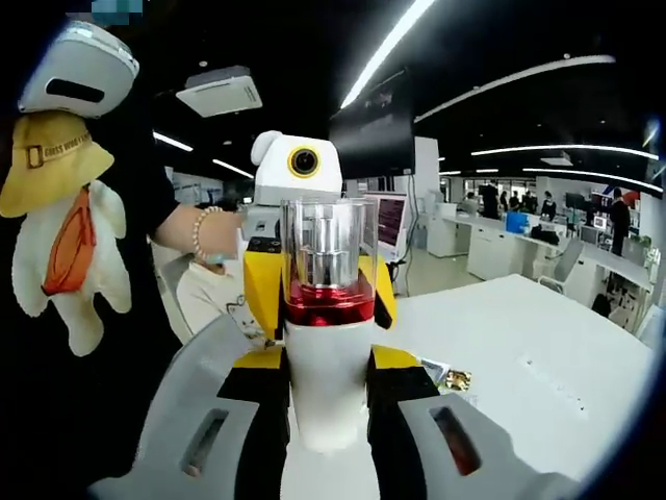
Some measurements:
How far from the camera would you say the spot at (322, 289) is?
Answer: roughly 81 millimetres
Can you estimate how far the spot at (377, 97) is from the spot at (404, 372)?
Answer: roughly 814 millimetres
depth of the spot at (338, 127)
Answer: roughly 910 millimetres
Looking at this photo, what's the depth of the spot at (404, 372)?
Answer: roughly 77 millimetres
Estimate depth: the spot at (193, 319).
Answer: roughly 632 millimetres
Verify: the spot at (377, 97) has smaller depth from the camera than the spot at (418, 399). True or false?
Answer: false
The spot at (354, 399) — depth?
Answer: roughly 87 millimetres
